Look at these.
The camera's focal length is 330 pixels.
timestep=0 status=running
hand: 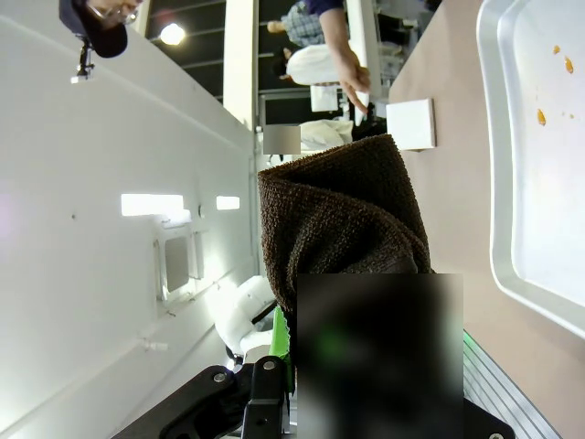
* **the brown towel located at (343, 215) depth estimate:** 0.10 metres
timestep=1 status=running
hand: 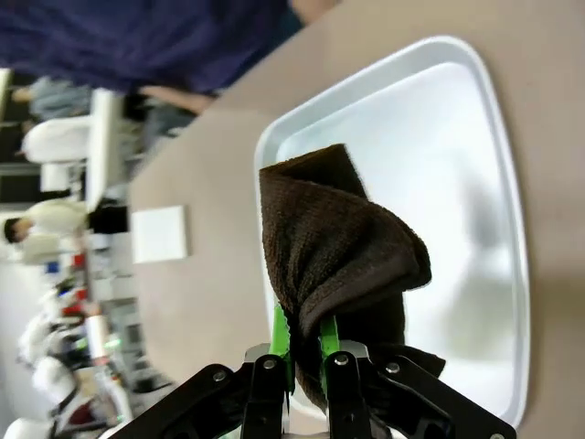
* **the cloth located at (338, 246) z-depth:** 0.12 metres
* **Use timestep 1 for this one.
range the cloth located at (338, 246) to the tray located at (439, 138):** 0.20 metres
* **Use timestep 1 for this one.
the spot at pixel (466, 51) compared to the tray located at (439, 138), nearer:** the spot at pixel (466, 51)
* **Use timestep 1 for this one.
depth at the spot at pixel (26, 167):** 3.64 metres
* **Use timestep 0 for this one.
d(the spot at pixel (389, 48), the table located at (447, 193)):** 3.45 metres
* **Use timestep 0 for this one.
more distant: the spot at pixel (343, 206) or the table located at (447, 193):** the table located at (447, 193)
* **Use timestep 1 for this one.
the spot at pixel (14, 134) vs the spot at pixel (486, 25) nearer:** the spot at pixel (486, 25)
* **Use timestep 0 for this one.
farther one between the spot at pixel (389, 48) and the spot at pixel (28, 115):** the spot at pixel (389, 48)
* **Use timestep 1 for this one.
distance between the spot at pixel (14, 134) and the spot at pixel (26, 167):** 0.96 metres
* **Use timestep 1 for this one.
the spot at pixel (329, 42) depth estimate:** 0.35 metres
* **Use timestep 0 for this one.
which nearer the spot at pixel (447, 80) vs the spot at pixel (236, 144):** the spot at pixel (447, 80)
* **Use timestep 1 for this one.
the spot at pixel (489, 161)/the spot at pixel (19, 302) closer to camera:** the spot at pixel (489, 161)
